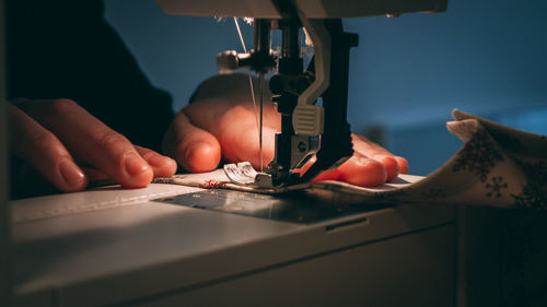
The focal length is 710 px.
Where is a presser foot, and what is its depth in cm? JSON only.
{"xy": [259, 177], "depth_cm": 23.0}
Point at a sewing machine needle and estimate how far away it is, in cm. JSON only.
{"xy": [262, 107], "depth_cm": 23.4}
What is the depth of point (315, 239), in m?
0.188
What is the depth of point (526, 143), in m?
0.216
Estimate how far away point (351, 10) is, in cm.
21.7
